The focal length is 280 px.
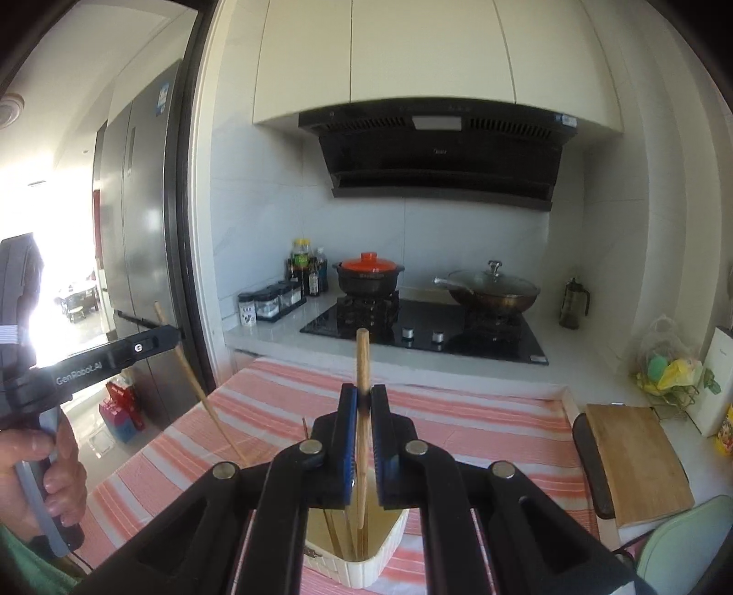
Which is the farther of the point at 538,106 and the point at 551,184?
the point at 551,184

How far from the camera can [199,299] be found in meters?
0.76

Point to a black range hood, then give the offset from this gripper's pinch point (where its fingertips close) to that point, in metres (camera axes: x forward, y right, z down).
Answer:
(440,147), offset (0.684, 0.270, -0.618)

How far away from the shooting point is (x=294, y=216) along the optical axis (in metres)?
1.18

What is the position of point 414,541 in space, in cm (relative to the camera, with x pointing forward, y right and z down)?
(29.9, 7.6, 32.0)

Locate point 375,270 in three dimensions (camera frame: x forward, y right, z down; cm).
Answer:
(88.7, 4.4, -14.6)

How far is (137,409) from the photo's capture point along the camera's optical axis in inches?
51.17

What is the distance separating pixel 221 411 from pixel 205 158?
27.58 inches

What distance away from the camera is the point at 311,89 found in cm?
68.7

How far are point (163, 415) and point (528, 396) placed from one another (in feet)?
5.50

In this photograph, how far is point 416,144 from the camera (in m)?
0.83

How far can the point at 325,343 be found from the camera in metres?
0.79

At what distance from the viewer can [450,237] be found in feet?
3.54

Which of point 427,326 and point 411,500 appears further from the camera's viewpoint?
point 427,326

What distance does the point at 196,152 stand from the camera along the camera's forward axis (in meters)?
0.60

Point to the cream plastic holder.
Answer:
(367, 568)

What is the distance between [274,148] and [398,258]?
70.2 cm

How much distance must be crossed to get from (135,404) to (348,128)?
75.21 inches

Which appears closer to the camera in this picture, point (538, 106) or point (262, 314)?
point (538, 106)
